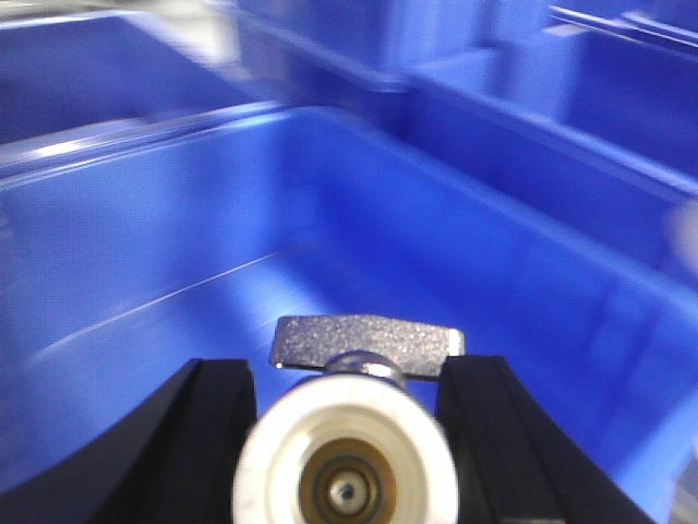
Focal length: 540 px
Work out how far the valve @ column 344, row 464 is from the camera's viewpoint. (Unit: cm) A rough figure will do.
9
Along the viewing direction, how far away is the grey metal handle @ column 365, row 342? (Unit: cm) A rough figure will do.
11
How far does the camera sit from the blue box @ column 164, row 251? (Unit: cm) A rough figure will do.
50
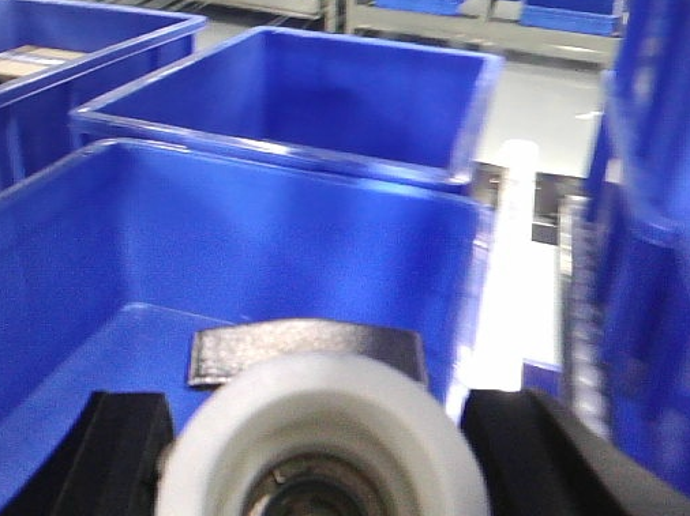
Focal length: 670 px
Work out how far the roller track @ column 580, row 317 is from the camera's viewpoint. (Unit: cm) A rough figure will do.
71
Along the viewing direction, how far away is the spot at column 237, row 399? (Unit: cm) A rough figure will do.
10
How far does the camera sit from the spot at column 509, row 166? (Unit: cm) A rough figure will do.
102
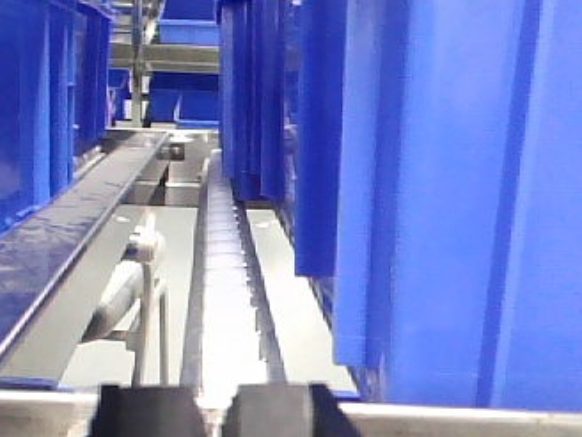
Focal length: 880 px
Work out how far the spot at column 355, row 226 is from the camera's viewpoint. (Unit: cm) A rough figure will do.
24
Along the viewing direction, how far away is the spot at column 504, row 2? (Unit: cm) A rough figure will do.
21
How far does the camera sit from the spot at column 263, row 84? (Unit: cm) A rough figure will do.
63
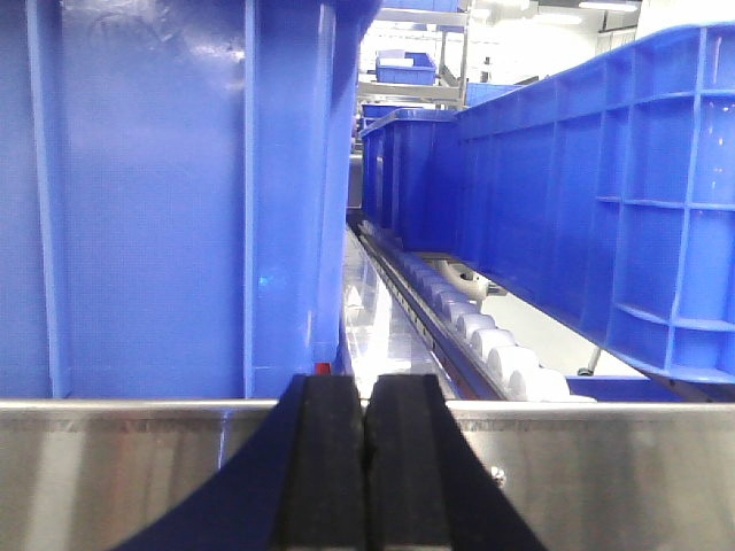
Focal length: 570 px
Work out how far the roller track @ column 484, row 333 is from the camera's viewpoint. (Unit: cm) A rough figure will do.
34
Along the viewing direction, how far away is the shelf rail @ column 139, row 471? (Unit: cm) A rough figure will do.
22
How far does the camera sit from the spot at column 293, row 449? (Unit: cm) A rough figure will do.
8
